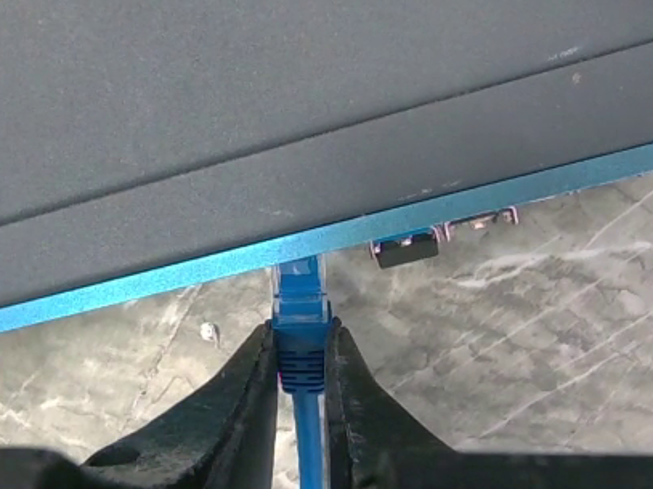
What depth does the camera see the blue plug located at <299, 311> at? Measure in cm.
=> Approximately 14.0 centimetres.
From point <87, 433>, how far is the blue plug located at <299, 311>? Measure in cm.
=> Approximately 8.3 centimetres.
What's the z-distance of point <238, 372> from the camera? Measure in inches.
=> Approximately 4.4 inches.
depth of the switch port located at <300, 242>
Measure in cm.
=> Approximately 11.4 centimetres.
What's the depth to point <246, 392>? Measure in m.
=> Approximately 0.101 metres.
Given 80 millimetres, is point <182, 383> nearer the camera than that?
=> No.
